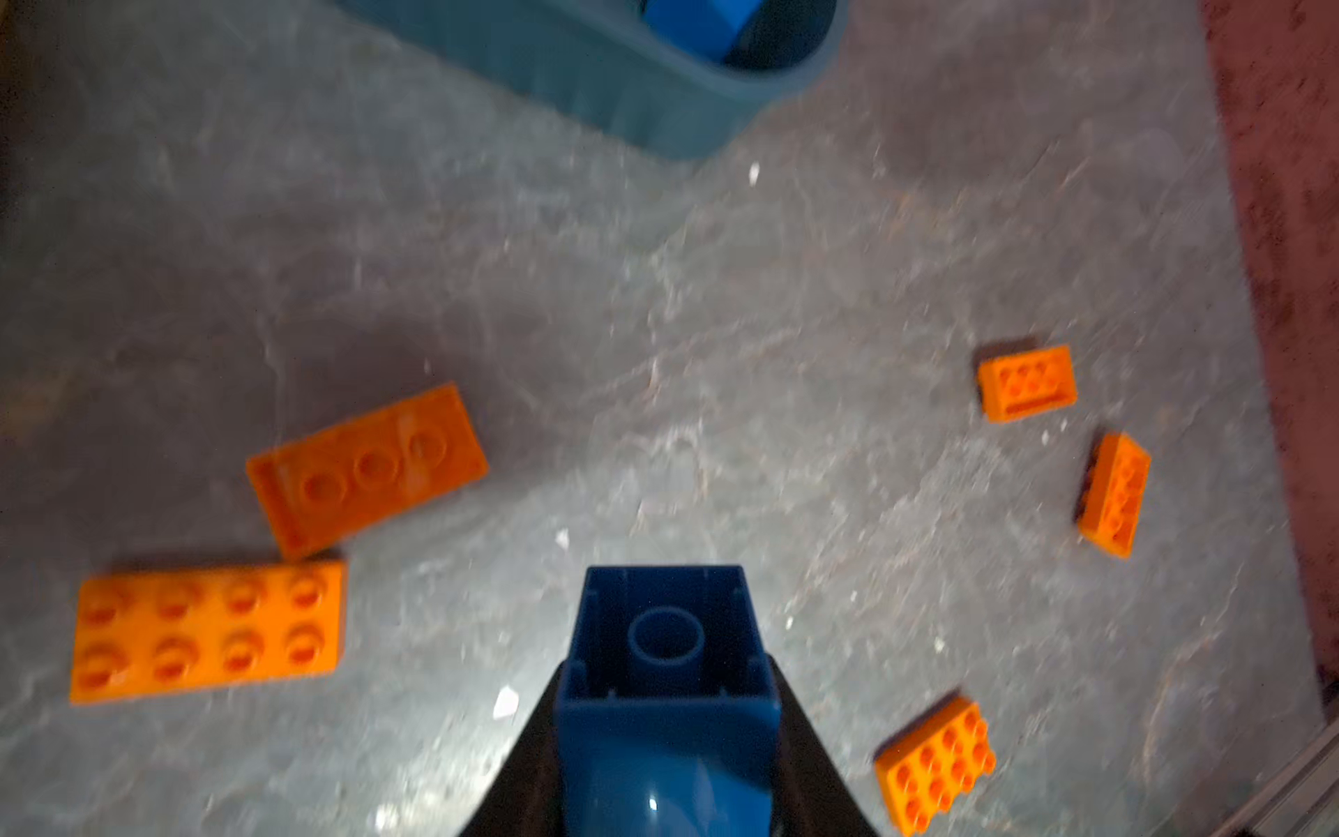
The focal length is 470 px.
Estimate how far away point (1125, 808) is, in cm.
29.2
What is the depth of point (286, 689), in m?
0.155
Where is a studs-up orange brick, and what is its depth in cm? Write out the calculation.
Location: (936, 762)
Opposite edges: (908, 731), (960, 794)
Size in the image = sqrt((960 - 908)^2 + (794 - 731)^2) = 82 px
True size ≈ 3.8 cm
Distance = focal length * true size / size in the image = 470 * 3.8 / 82 = 21.8 cm
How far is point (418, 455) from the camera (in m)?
0.163
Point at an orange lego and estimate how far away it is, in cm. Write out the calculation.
Location: (388, 460)
Opposite edges: (348, 421), (387, 517)
Size in the image = sqrt((387 - 348)^2 + (517 - 421)^2) = 104 px
True size ≈ 3.2 cm
Distance = focal length * true size / size in the image = 470 * 3.2 / 104 = 14.5 cm
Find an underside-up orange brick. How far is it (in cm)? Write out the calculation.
Location: (1118, 475)
Opposite edges: (1101, 548), (1126, 435)
Size in the image = sqrt((1126 - 1101)^2 + (548 - 435)^2) = 116 px
True size ≈ 6.9 cm
Distance = focal length * true size / size in the image = 470 * 6.9 / 116 = 28.0 cm
